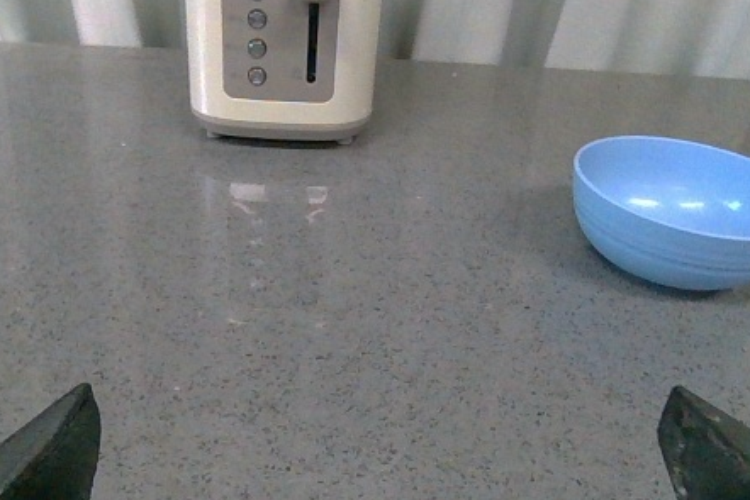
Does the blue bowl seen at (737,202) sit on the left-hand side of the gripper in this picture? Answer yes or no. No
Give the along-axis distance from the fingertip plane to the blue bowl. Round it. 32 cm
